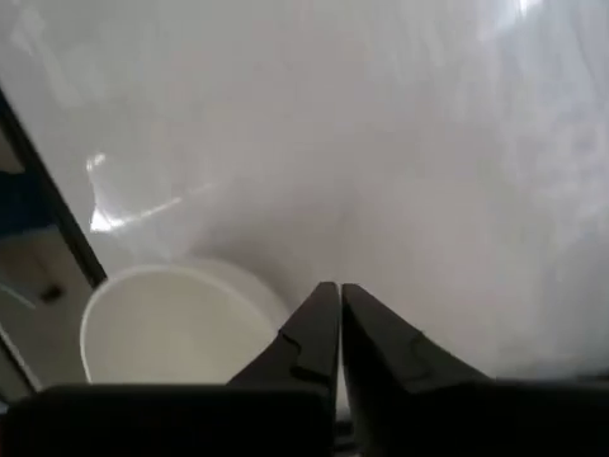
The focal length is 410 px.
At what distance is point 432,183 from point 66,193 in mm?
259

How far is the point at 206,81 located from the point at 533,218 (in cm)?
20.1

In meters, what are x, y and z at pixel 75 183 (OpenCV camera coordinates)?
(-0.168, -0.033, 0.296)

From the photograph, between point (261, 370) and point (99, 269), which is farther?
point (99, 269)

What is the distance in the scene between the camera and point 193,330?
297mm

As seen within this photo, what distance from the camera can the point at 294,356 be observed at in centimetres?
6.4

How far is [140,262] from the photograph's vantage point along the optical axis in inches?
11.61

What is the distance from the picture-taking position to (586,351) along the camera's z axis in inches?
8.67

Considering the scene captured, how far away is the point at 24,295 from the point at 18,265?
0.300 feet

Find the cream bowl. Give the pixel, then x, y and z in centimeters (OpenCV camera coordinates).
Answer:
(173, 323), at (-9.7, 7.0, 30.0)

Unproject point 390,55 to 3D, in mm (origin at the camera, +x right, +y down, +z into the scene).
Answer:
(45, -91, 215)

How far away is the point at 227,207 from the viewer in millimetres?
263

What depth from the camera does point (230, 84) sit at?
24.4 cm

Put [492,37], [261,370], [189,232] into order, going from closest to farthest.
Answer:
[261,370]
[492,37]
[189,232]

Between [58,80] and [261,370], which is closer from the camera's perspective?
[261,370]

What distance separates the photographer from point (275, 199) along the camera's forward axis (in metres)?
0.252

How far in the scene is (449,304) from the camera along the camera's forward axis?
0.235 metres

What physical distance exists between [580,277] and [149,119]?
10.59 inches
